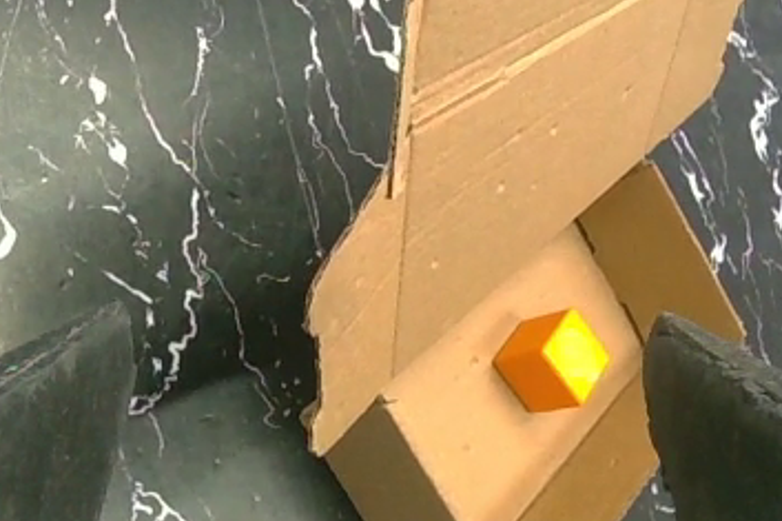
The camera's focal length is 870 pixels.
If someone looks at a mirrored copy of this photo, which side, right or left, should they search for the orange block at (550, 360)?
left
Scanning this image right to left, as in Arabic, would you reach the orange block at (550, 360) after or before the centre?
before
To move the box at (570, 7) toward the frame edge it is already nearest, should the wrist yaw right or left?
left
